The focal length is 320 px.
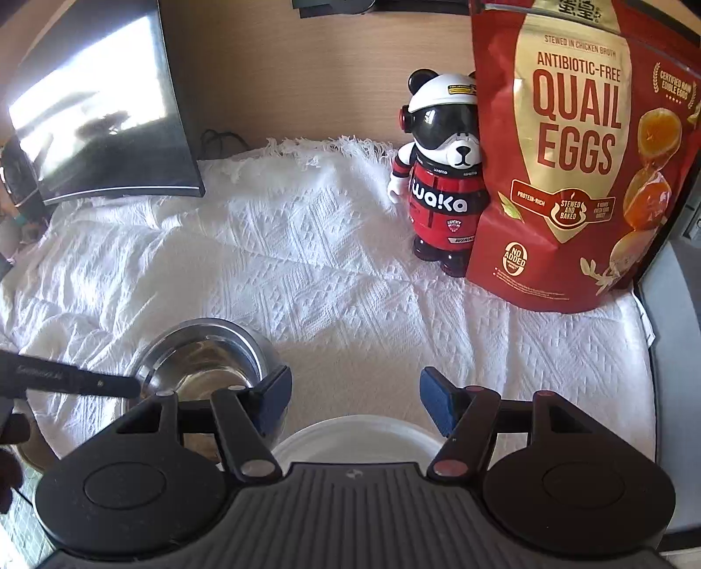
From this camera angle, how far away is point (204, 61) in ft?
1.266

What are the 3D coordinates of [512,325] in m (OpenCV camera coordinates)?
(0.184, 0.036, 0.347)

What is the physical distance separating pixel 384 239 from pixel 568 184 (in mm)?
254

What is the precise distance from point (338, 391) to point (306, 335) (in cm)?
7.9

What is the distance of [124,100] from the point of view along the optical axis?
0.338 meters

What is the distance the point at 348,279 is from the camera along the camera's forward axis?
1.339ft

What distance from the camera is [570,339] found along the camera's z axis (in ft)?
1.054

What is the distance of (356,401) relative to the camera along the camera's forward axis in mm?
317

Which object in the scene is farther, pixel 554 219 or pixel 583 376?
pixel 583 376

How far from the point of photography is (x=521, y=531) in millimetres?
36

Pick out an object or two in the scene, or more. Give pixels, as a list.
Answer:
- smooth white plate (359,438)

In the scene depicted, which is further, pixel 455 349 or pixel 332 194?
pixel 332 194

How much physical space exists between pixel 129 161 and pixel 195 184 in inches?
6.45

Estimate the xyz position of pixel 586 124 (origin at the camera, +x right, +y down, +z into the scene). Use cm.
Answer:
(18.3, -13.5, 18.2)

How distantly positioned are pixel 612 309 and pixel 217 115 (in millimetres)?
682

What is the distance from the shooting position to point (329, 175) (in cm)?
43.8

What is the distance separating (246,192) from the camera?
0.467m
